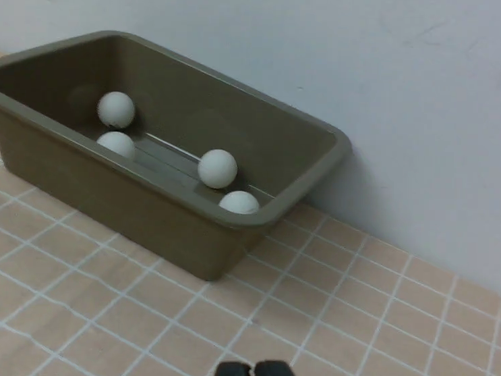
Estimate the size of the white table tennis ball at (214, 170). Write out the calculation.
Physical size ≈ 3.9 cm
Edges: (203, 182), (230, 155)
Apparent size = sqrt((230 - 203)^2 + (182 - 155)^2) = 38 px
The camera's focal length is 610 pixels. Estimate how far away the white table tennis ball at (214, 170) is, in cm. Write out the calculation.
Distance = focal length * physical size / apparent size = 610 * 3.9 / 38 = 62.6 cm
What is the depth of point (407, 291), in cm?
58.3
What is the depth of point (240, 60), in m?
0.63
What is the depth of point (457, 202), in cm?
59.1
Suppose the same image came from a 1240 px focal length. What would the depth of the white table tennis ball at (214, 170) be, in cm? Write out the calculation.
Distance = focal length * physical size / apparent size = 1240 * 3.9 / 38 = 127.3 cm
